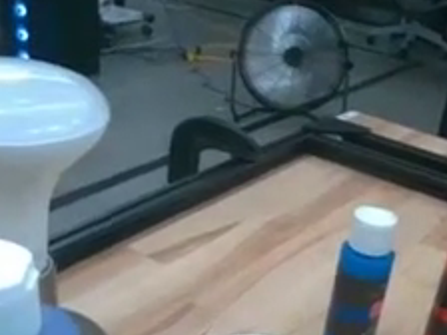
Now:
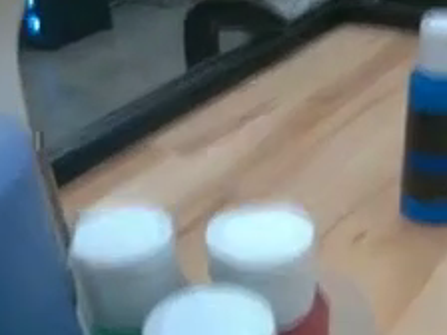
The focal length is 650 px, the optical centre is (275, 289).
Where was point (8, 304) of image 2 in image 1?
out of view
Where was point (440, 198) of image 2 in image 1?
out of view
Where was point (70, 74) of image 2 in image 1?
hidden
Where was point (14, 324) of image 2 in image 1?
out of view
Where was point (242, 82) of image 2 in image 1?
[214, 198]
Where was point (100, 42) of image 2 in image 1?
hidden
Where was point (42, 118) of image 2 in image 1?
hidden
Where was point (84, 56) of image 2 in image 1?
hidden
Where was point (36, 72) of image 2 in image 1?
hidden
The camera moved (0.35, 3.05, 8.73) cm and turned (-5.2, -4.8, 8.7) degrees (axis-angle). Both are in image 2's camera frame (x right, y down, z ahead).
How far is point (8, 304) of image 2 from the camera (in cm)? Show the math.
In image 1: out of view, so can't triangulate
Estimated depth ≈ 11.1 cm
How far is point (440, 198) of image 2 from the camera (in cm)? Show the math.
In image 1: out of view, so can't triangulate
Estimated depth ≈ 32.8 cm
